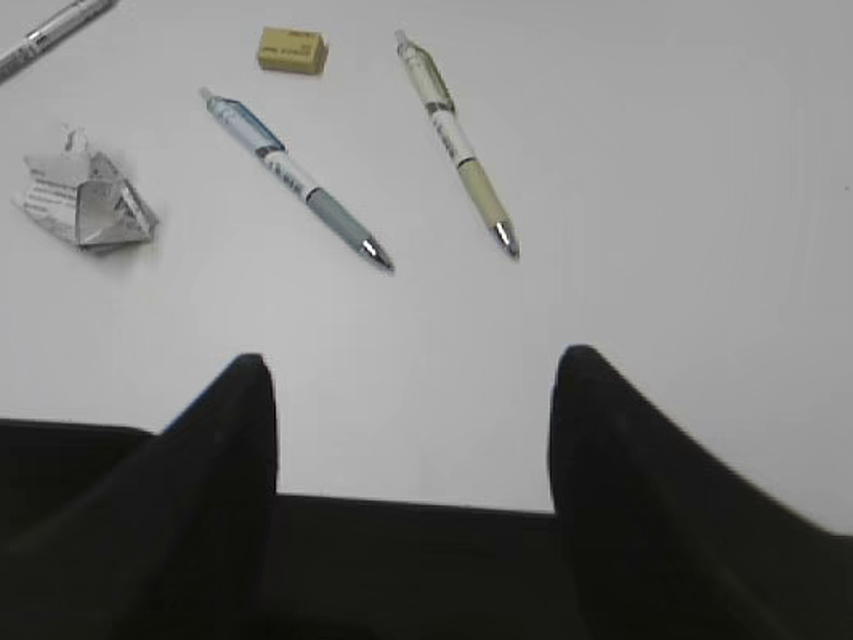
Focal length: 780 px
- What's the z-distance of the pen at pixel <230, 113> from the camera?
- 40.7 centimetres from the camera.
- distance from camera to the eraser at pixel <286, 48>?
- The camera is 41.9 centimetres from the eraser at pixel <286, 48>.
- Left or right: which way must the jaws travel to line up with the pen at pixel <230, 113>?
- Pretty sure it's left.
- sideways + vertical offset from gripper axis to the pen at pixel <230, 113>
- The sideways and vertical offset from the gripper's axis to the pen at pixel <230, 113> is 9.0 centimetres left and 3.1 centimetres down.
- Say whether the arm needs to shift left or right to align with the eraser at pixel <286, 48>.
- Left, judging by the image.
